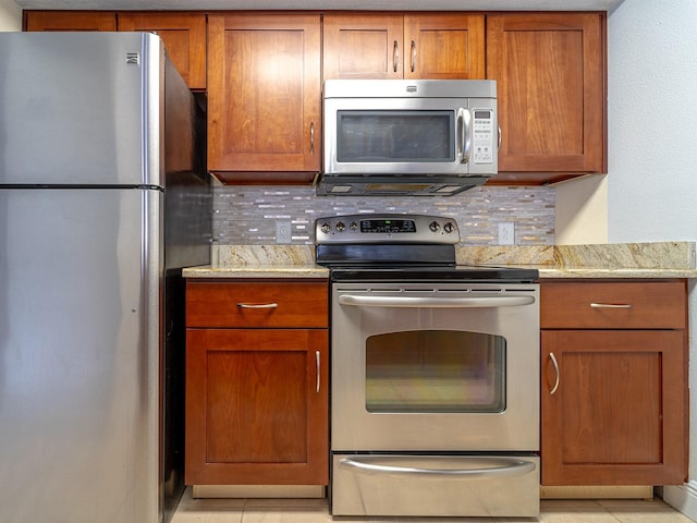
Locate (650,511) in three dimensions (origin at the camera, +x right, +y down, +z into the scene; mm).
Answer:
(1091, 902, 1611)

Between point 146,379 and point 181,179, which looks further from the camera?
point 181,179

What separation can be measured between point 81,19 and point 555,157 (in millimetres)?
2077

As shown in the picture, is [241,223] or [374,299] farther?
[241,223]

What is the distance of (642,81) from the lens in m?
1.74

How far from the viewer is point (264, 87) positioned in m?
1.85

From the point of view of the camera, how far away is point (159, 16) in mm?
1860

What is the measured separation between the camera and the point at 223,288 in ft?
5.12

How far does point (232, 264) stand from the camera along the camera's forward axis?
2.15 m

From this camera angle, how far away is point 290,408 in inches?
61.5

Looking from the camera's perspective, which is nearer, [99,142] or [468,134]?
[99,142]

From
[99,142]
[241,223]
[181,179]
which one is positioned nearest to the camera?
[99,142]

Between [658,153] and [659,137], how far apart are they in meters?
0.06

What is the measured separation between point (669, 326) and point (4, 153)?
2.26 metres

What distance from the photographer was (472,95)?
1772 millimetres

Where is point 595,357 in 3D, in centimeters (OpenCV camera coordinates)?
(87, 34, 157)

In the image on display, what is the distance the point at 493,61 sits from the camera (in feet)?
6.20

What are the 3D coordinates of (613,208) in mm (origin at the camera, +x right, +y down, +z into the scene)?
(1136, -226, 1912)

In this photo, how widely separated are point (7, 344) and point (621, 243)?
88.9 inches

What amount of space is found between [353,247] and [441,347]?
2.28 feet

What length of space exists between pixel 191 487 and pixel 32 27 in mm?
1980

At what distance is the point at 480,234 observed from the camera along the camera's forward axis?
2.23 m

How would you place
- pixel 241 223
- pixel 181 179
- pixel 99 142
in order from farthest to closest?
pixel 241 223, pixel 181 179, pixel 99 142
